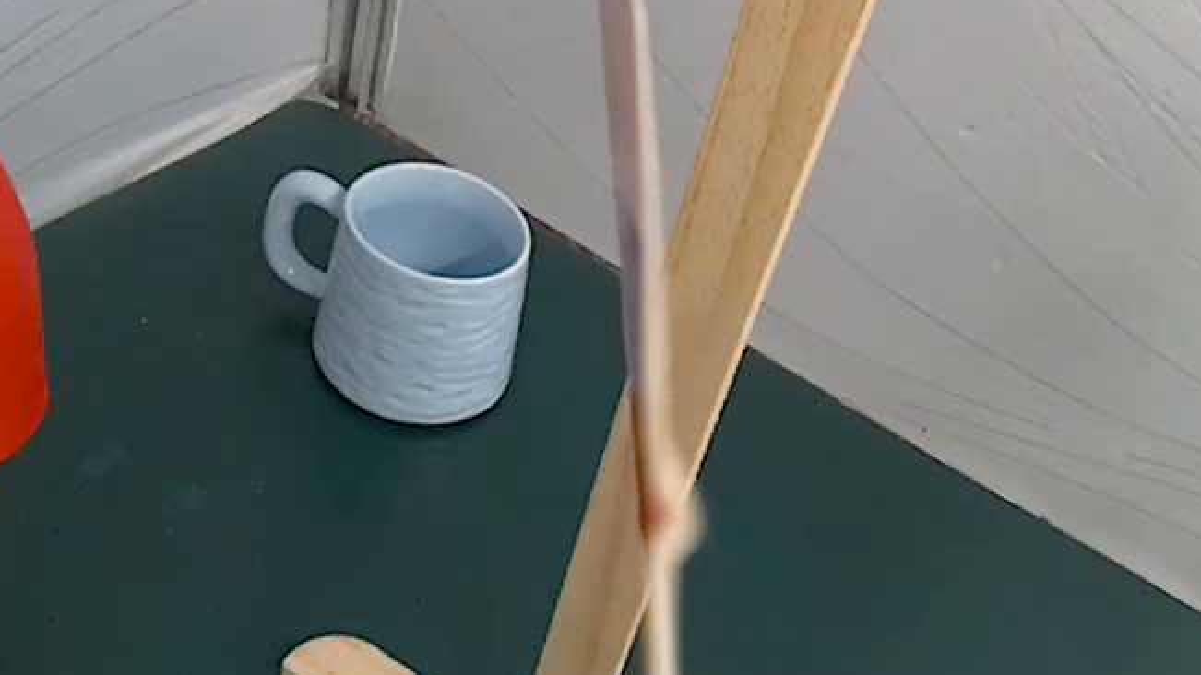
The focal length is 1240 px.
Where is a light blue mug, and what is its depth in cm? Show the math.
Pixel: (417, 331)
Edge pixels: (396, 165), (396, 421)
Apparent size = 421 - 165 = 256 px
Physical size ~ 12.0 cm
Distance from the camera = focal length * physical size / apparent size = 1240 * 12.0 / 256 = 58.1 cm
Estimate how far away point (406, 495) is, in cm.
58.8
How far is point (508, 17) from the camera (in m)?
0.796
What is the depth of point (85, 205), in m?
0.673
